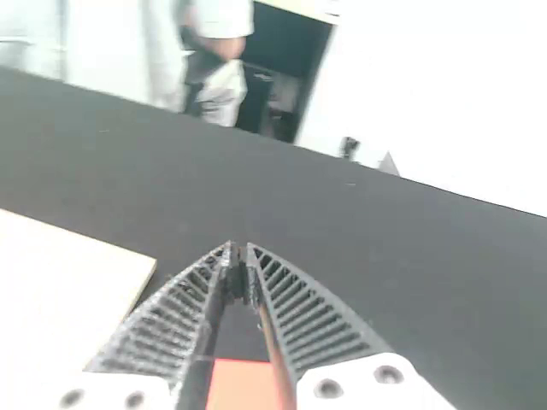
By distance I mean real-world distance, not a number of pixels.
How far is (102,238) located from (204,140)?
0.582ft

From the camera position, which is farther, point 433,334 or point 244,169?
point 244,169

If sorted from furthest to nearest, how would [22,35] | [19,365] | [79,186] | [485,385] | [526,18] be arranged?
[526,18] → [22,35] → [79,186] → [485,385] → [19,365]

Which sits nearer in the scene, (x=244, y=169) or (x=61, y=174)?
(x=61, y=174)

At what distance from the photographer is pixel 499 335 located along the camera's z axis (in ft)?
0.991

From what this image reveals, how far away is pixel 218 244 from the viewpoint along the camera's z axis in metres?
0.298

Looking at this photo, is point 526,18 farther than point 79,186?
Yes

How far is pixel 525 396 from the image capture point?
0.262 metres

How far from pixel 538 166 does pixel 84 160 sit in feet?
3.175

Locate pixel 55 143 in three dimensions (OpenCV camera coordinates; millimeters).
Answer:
(-191, -50, 349)

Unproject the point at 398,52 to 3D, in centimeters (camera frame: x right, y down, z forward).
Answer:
(31.0, -34.9, 93.0)

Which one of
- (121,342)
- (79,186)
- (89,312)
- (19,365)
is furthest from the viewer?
(79,186)

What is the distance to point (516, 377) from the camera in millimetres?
274

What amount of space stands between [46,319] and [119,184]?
0.430ft

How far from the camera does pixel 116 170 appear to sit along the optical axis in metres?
0.339

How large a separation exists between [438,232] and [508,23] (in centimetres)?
66.8

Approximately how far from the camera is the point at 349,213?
378 millimetres

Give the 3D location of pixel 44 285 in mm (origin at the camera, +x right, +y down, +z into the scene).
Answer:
(-135, 52, 235)

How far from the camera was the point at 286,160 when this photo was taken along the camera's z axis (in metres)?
0.431

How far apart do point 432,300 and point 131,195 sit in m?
0.258

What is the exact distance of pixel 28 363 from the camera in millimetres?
199

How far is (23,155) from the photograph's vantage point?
0.325 metres

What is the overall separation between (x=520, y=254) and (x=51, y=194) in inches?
17.34
